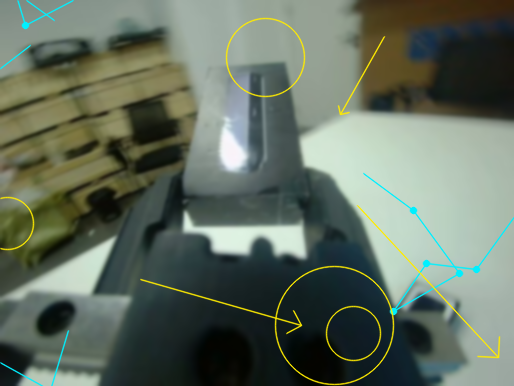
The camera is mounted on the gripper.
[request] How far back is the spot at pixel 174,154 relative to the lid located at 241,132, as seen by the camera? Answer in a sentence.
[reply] It's 2.20 metres deeper.
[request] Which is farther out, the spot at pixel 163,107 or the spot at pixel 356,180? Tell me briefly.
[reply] the spot at pixel 163,107
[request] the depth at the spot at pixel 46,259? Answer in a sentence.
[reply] The spot at pixel 46,259 sits about 1.98 metres away.
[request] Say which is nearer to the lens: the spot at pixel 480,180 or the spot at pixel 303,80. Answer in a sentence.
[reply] The nearer one is the spot at pixel 480,180.
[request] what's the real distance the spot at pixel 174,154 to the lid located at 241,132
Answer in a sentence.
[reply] I get 2.33 metres.
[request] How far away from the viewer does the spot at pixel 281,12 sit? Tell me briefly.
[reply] Depth: 2.70 metres.
